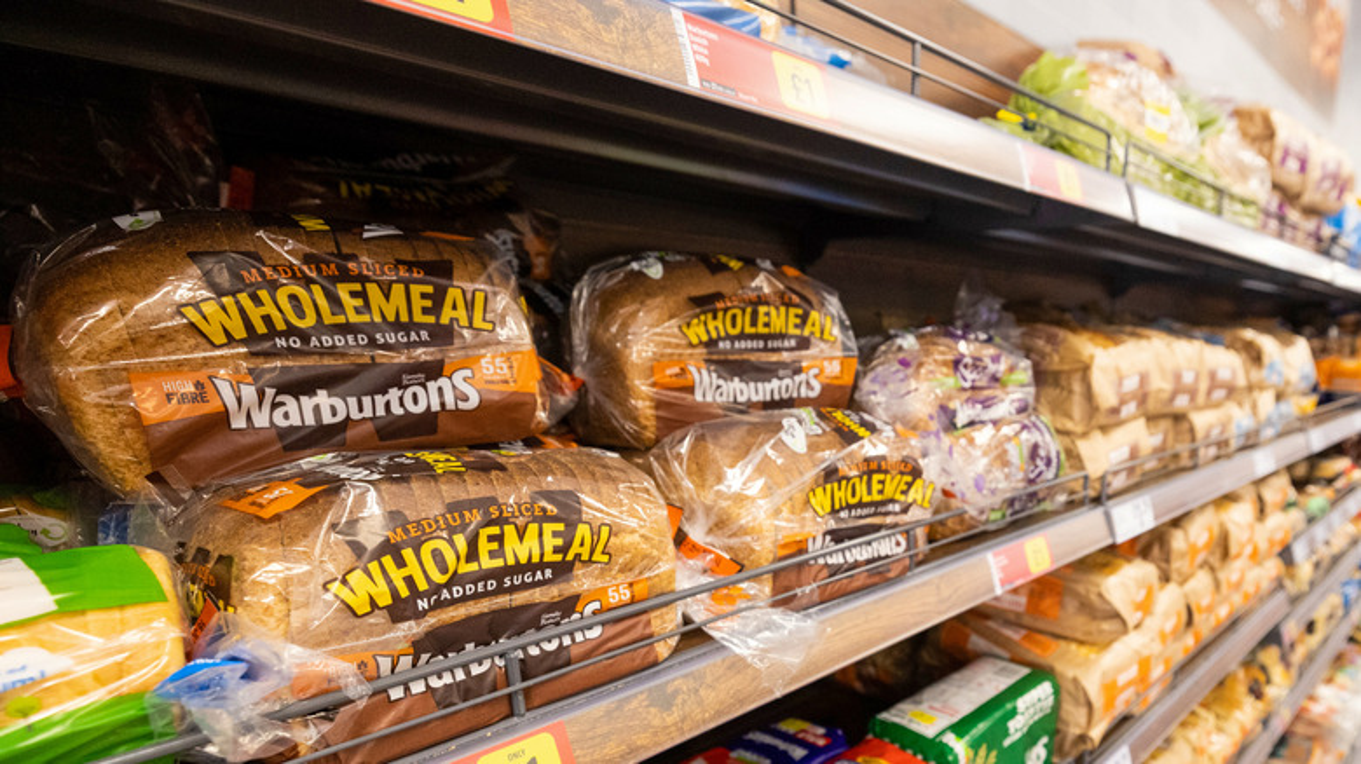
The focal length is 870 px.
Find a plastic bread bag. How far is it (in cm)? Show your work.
Location: (267, 342)
Edges: (16, 342), (529, 342)
Apparent span = 529 - 16 = 513 px
Physical span ≈ 24.5 cm
Depth = focal length * physical span / apparent span = 870 * 24.5 / 513 = 41.5 cm
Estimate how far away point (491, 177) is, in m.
0.585
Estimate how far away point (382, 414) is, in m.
0.445
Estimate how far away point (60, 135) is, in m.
0.488
